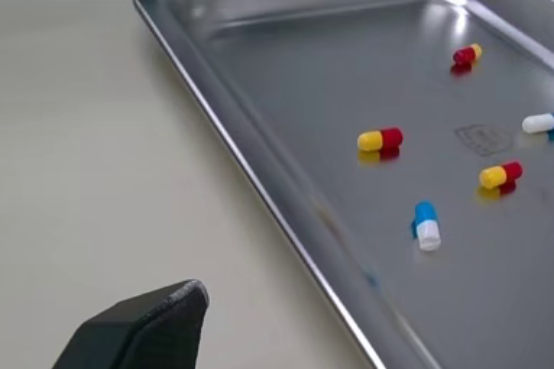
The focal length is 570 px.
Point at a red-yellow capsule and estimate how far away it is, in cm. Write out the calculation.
Location: (372, 141)
Opposite edges: (357, 143), (403, 136)
Span in pixels = √((403 - 357)² + (143 - 136)²) = 47 px
True span ≈ 1.9 cm
Depth = focal length × true span / span in pixels = 570 × 1.9 / 47 = 23.0 cm
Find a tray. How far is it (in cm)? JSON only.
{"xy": [359, 6], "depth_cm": 32.3}
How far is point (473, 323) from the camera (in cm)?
17.3
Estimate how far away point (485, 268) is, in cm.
19.1
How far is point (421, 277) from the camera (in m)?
0.184
